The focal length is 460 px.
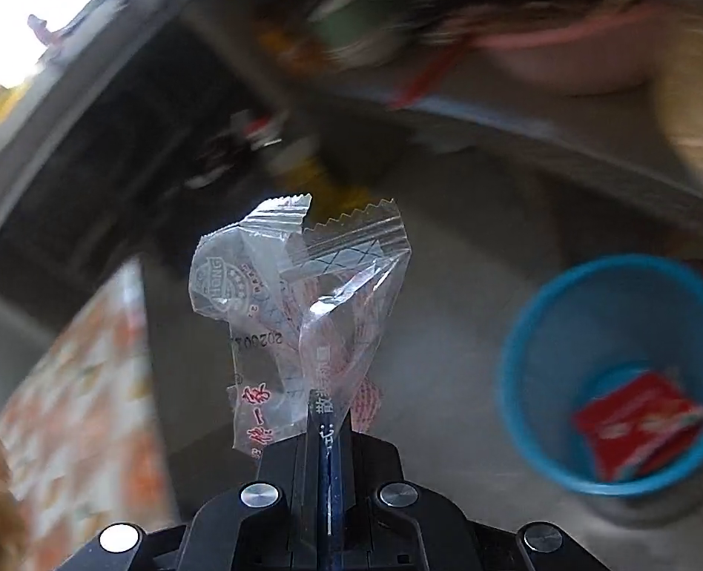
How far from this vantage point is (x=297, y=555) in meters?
0.068

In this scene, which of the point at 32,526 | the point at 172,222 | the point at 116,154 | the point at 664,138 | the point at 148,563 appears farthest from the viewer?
the point at 172,222

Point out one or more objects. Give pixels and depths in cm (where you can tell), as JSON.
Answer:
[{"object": "red packet", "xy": [638, 423], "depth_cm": 45.5}, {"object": "pink basin", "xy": [567, 59], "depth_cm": 34.4}, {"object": "clear plastic wrapper", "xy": [300, 326]}, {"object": "blue bin", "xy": [530, 393], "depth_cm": 45.3}]

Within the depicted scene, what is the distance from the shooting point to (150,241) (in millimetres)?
1519

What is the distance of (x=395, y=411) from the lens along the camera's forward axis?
2.498 feet

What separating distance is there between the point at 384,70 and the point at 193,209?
1.039 metres

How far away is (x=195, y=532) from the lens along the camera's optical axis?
0.064 meters

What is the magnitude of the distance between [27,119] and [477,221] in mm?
1116

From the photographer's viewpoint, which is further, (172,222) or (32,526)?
(172,222)

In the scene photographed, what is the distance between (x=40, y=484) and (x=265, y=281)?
45.4 centimetres

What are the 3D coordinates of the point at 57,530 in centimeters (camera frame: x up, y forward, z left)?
(-21.7, 30.2, 26.0)

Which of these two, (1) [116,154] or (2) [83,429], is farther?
(1) [116,154]

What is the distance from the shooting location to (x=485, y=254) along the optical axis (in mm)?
831

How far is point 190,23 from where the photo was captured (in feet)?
2.876

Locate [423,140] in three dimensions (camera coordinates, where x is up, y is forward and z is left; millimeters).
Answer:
(376, 1141, -187)

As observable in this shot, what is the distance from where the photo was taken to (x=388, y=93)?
1.976 ft

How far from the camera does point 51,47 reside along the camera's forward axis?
1142 millimetres

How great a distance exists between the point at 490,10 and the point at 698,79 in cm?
20.4
